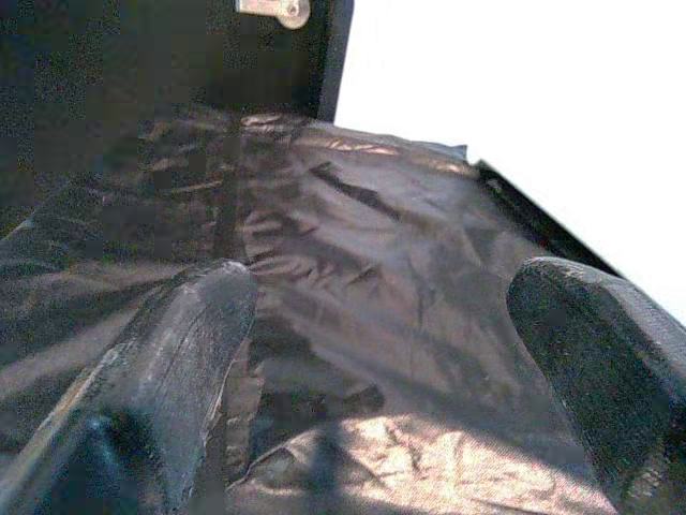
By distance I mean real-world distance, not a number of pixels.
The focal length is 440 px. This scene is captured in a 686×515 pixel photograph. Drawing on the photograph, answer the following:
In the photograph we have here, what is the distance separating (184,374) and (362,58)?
2.398 feet

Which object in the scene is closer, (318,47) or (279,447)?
(279,447)

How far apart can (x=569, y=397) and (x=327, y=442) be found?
5.26 inches

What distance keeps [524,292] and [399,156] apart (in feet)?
1.63

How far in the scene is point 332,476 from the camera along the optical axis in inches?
7.09

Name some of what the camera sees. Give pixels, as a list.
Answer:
- metal handle (272,12)

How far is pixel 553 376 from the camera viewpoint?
0.09 metres

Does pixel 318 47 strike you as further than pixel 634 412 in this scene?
Yes

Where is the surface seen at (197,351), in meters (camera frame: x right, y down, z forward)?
(-0.025, 0.016, 0.071)

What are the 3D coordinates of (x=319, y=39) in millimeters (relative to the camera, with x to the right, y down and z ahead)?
(-44, -343, 683)

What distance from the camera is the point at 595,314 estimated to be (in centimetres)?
7.3

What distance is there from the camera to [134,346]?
63 mm

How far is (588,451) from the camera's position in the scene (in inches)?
2.92

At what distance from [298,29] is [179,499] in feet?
2.38

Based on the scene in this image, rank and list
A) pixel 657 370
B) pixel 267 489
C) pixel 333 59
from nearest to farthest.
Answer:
pixel 657 370
pixel 267 489
pixel 333 59

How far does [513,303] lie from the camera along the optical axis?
0.339 feet

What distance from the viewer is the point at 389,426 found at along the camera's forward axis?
20.0cm

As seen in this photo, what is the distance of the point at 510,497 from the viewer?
181mm
